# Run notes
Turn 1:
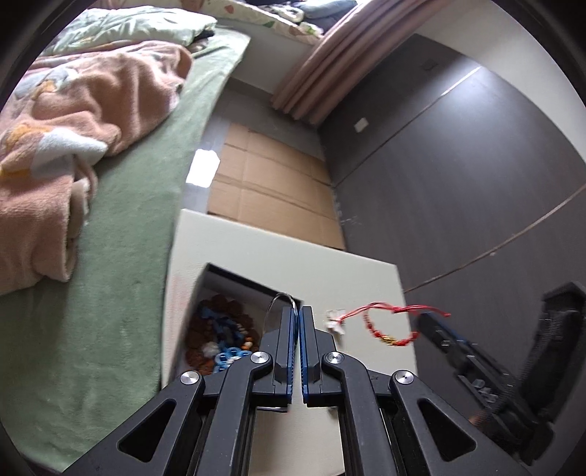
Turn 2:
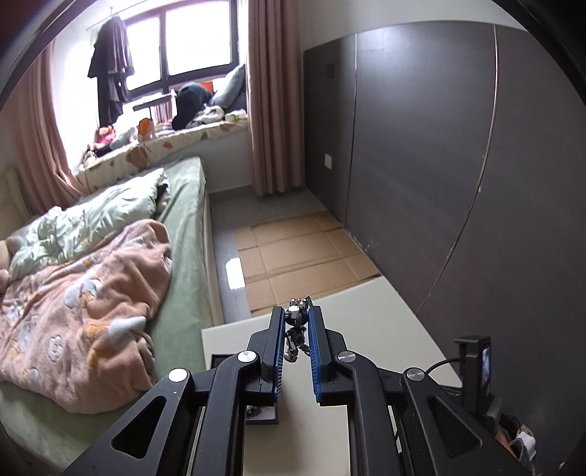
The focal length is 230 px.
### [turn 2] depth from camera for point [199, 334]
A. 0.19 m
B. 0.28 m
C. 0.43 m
C. 0.43 m

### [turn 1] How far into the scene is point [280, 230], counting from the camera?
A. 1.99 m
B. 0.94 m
B. 0.94 m

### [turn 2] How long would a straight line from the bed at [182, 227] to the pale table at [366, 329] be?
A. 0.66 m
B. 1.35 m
A. 0.66 m

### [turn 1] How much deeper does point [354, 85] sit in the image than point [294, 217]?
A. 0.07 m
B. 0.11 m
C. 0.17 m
C. 0.17 m

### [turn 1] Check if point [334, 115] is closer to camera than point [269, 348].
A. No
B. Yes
A. No

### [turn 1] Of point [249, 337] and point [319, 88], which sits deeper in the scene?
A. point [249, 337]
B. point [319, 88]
B. point [319, 88]

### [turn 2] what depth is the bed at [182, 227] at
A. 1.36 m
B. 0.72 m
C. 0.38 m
B. 0.72 m

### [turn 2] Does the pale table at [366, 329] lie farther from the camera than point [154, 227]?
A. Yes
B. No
B. No

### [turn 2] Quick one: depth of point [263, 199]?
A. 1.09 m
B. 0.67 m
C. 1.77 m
C. 1.77 m

